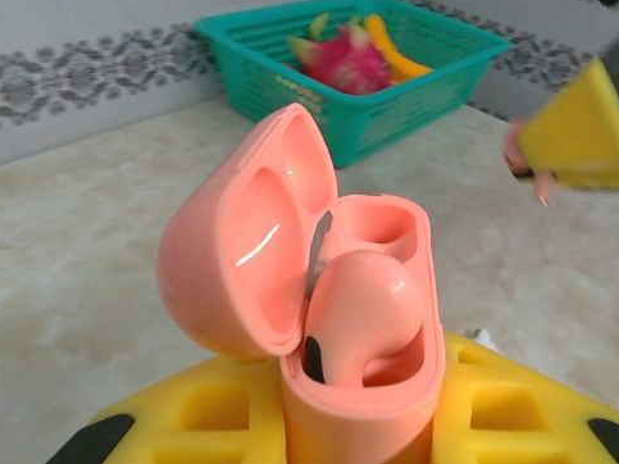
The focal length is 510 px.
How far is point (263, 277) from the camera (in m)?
0.066
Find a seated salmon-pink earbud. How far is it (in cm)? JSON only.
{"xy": [365, 313], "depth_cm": 6.1}
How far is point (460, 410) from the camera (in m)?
0.062
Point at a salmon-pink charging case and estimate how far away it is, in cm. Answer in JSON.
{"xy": [233, 249], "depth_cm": 5.9}
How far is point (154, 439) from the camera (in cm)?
5.8
